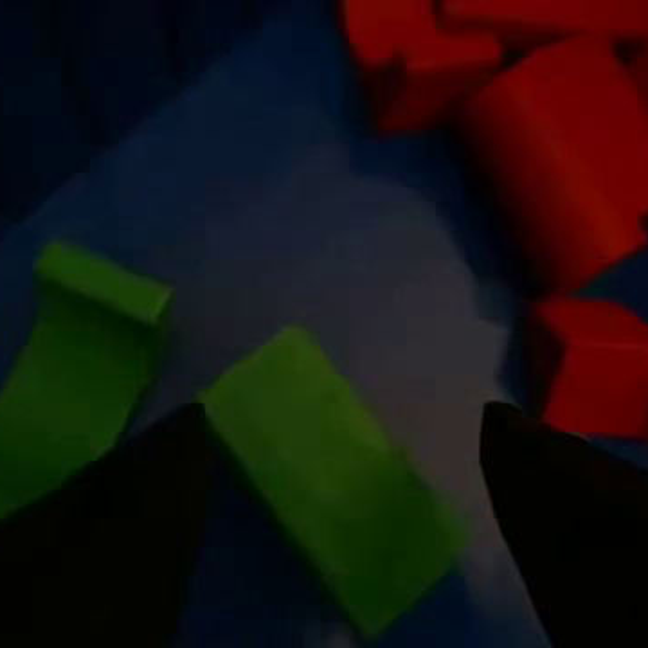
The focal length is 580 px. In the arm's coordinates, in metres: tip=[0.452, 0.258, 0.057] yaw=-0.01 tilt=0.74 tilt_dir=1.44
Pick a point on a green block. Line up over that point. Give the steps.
Green block: pixel (373, 530)
Where the gripper would land: (333, 447)
Offset right in the picture ≈ 0.008 m
Offset up in the picture ≈ -0.017 m
Picture right, in the arm's axes = (cos(yaw), sin(yaw)) = (cos(-0.01), sin(-0.01)) = (1.000, -0.010)
Picture up, in the arm's axes = (-sin(yaw), cos(yaw)) = (0.010, 1.000)
Move = offset right · picture right + offset up · picture up = 0.008 · (1.000, -0.010) + (-0.017) · (0.010, 1.000) = (0.008, -0.017) m
New position = tip + move = (0.452, 0.258) + (0.008, -0.017) = (0.460, 0.241) m
Length of the move = √(0.008² + (-0.017)²) = 0.019 m
Lined up before moving (within 0.02 m)? 0.019 < 0.02, so yes
